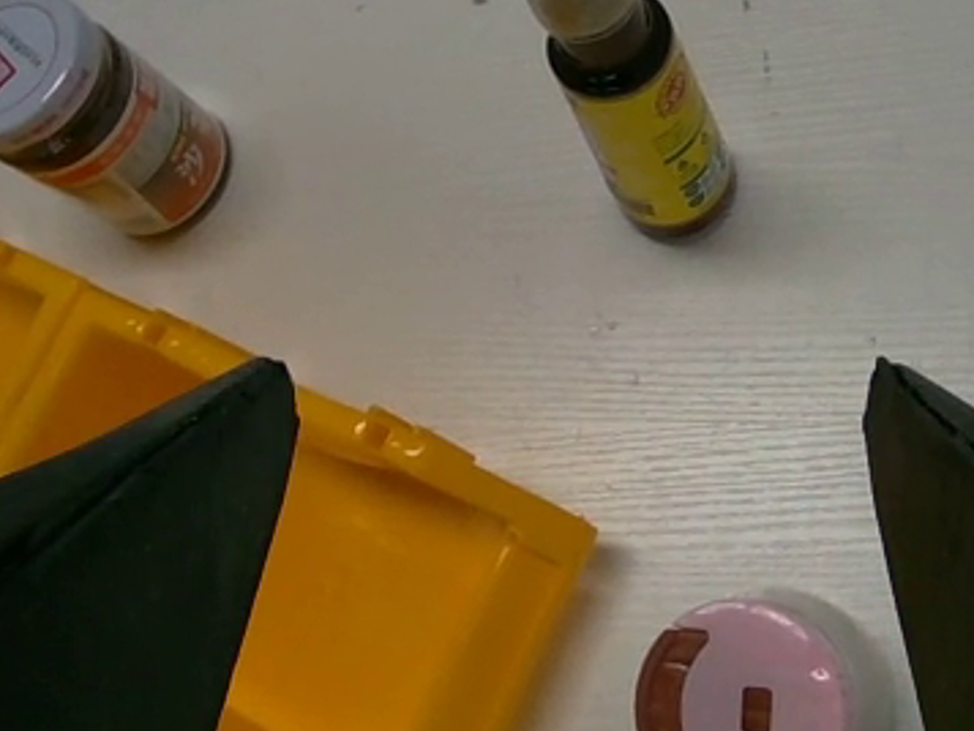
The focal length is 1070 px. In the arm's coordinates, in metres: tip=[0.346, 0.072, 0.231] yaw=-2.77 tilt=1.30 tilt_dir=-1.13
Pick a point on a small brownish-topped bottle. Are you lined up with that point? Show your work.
Small brownish-topped bottle: pixel (617, 61)
Spot straight below the gripper: (767, 582)
Gap right in the picture: about -0.020 m
Gap up in the picture: about 0.123 m
Picture right, in the arm's axes = (cos(yaw), sin(yaw)) = (cos(-2.77), sin(-2.77)) = (-0.932, -0.363)
Picture up, in the arm's axes = (-sin(yaw), cos(yaw)) = (0.363, -0.932)
Move = gap right * picture right + gap up * picture up = -0.020 * (-0.932, -0.363) + 0.123 * (0.363, -0.932) = (0.063, -0.107) m
New position = tip + move = (0.346, 0.072) + (0.063, -0.107) = (0.409, -0.035) m
Distance to move = sqrt(0.063^2 + (-0.107)^2) = 0.124 m
Lined up (within 0.02 m)? 0.124 >= 0.02, so no
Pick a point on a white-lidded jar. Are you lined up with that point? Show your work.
White-lidded jar: pixel (36, 88)
Spot straight below the gripper: (767, 582)
Gap right in the picture: about -0.229 m
Gap up in the picture: about 0.156 m
Picture right, in the arm's axes = (cos(yaw), sin(yaw)) = (cos(-2.77), sin(-2.77)) = (-0.932, -0.363)
Picture up, in the arm's axes = (-sin(yaw), cos(yaw)) = (0.363, -0.932)
Move = gap right * picture right + gap up * picture up = -0.229 * (-0.932, -0.363) + 0.156 * (0.363, -0.932) = (0.270, -0.062) m
New position = tip + move = (0.346, 0.072) + (0.270, -0.062) = (0.616, 0.010) m
Distance to move = sqrt(0.270^2 + (-0.062)^2) = 0.277 m
Lined up (within 0.02 m)? 0.277 >= 0.02, so no
